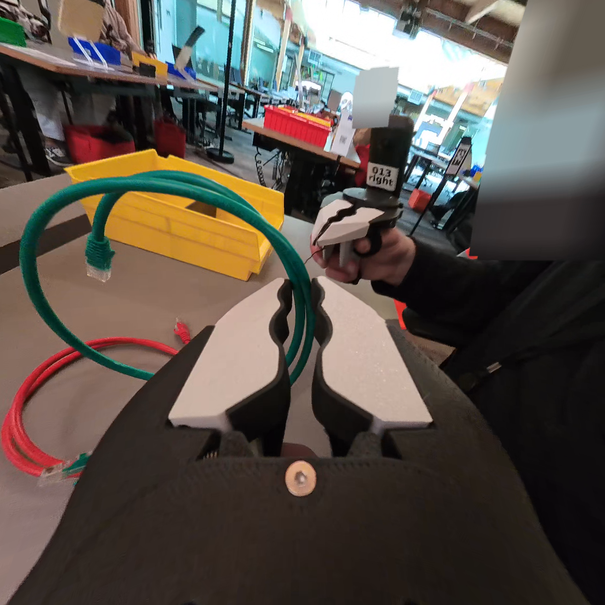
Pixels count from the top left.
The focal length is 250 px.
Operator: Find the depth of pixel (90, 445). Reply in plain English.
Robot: Pixel (90, 445) sits 21.6 centimeters from the camera.
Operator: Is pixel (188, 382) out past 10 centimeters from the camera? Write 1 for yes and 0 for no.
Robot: 0
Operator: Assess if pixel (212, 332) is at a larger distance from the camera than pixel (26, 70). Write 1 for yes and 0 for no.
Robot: 0
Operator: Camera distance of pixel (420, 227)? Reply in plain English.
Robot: The camera's distance to pixel (420, 227) comes out to 381.4 centimeters.
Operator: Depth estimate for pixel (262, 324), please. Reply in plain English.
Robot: The camera is separated from pixel (262, 324) by 9.4 centimeters.
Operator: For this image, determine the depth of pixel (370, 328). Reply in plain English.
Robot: The range from the camera to pixel (370, 328) is 9.2 centimeters.
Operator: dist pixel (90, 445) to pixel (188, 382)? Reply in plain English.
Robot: Going straight from pixel (90, 445) to pixel (188, 382) covers 22.9 centimeters.
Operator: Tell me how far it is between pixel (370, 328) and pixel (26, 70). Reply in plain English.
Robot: The direct distance between pixel (370, 328) and pixel (26, 70) works out to 263.2 centimeters.
